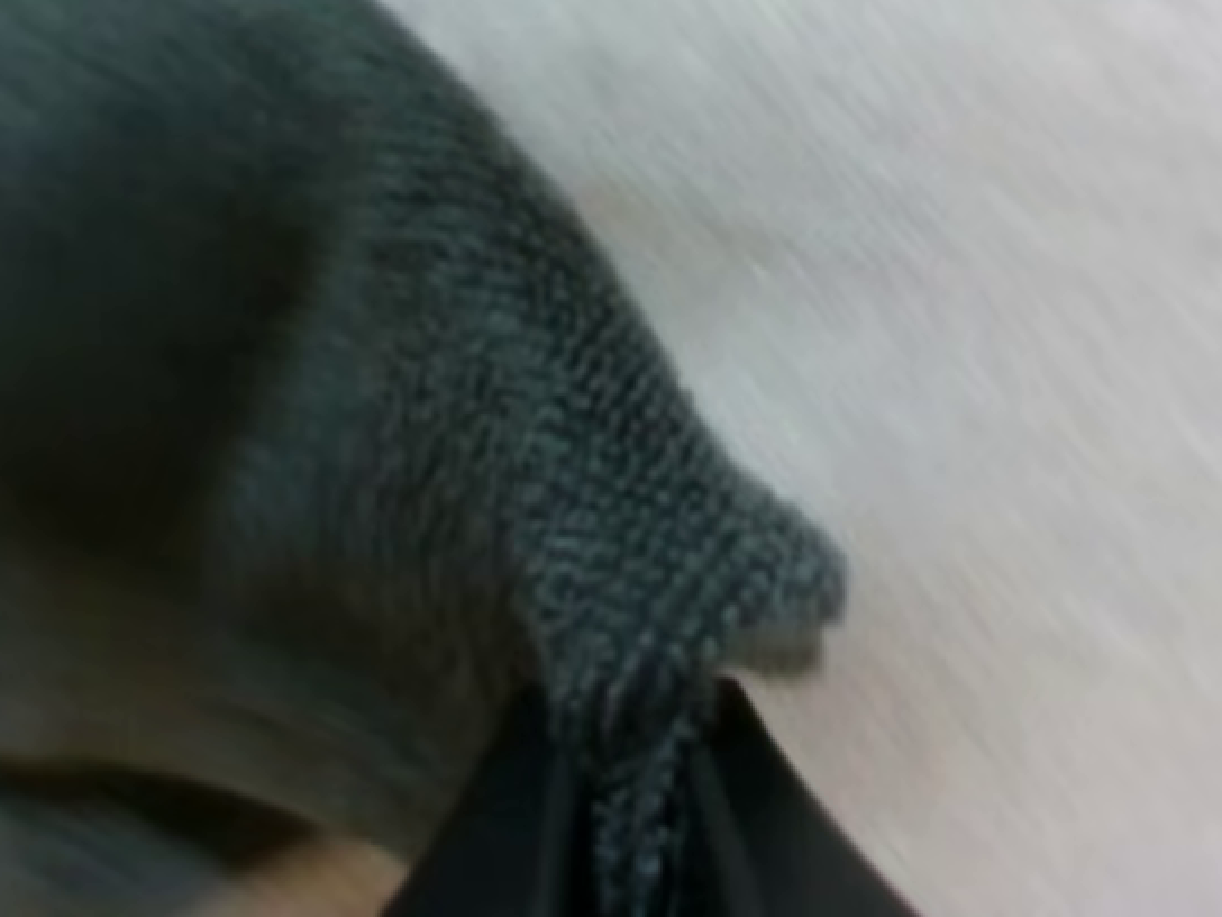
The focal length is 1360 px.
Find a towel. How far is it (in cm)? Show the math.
Location: (245, 358)
Opposite edges: (192, 778), (370, 1)
Size in pixels = √((370 - 192)² + (778 - 1)²) = 797 px
True size ≈ 14.4 cm
Depth = focal length × true size / size in pixels = 1360 × 14.4 / 797 = 24.6 cm
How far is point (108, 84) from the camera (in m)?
0.235
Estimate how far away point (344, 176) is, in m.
0.238
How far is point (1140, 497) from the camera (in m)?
0.313
